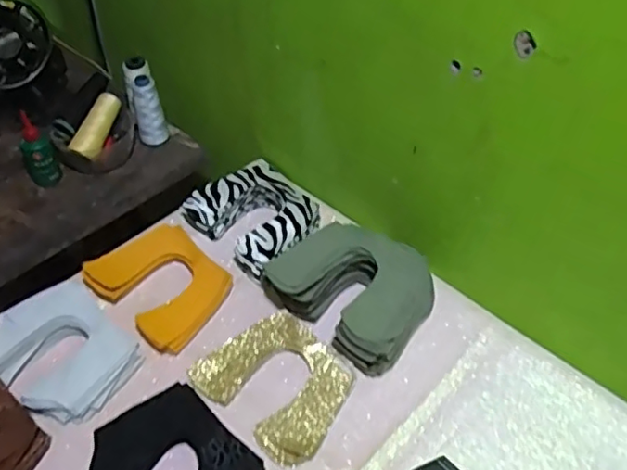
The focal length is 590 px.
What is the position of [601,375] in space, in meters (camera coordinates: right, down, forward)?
(0.309, 0.151, 0.651)

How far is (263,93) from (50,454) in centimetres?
52.2

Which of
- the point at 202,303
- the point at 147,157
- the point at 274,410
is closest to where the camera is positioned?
the point at 274,410

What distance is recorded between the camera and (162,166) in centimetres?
95.2

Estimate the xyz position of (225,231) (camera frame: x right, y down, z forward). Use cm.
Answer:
(-12.2, -0.5, 82.4)

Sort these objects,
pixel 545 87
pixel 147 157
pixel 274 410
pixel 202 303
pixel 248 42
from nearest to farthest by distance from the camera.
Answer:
pixel 545 87, pixel 274 410, pixel 202 303, pixel 248 42, pixel 147 157

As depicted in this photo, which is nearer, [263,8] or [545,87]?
[545,87]

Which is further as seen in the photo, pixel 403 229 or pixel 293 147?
pixel 293 147

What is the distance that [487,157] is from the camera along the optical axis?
61.3 centimetres

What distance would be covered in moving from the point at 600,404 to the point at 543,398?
2.29 inches

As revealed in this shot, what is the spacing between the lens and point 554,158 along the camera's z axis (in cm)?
55.6

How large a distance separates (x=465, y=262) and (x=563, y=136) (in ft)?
0.689

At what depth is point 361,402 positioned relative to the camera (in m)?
0.659

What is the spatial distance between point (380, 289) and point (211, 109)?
46.4 centimetres

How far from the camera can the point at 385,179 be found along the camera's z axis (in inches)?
29.32

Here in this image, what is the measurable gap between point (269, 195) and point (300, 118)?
11.5cm

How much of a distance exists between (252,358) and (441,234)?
0.874ft

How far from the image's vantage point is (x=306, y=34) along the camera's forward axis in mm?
721

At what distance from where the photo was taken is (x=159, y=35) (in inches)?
38.85

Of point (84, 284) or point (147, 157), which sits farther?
point (147, 157)

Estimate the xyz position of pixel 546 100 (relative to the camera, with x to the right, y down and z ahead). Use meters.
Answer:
(0.208, -0.120, 0.533)

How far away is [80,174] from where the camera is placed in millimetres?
891

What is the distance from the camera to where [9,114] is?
93.9cm
